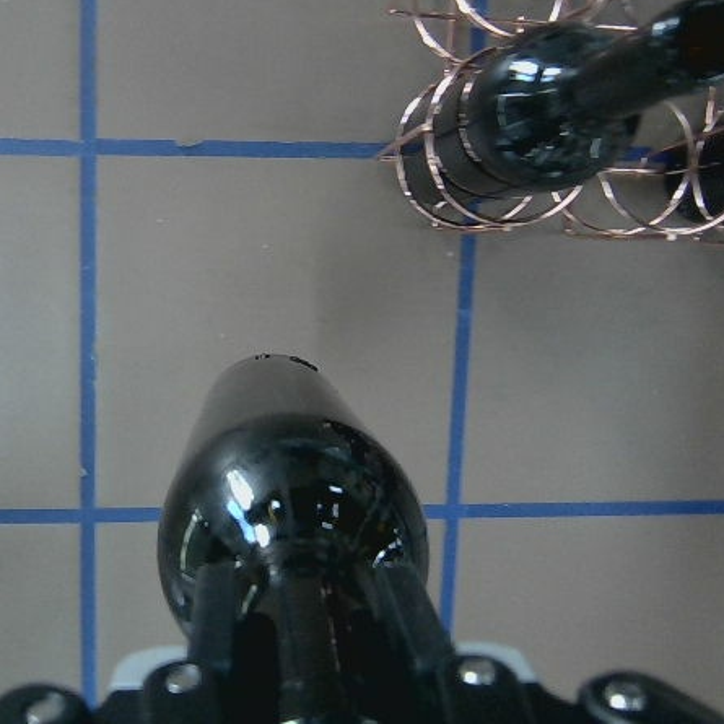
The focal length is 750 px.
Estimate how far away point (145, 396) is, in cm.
49.1
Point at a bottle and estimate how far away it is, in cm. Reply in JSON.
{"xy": [534, 121], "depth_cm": 30.7}
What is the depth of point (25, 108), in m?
0.464
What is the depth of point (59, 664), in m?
0.510
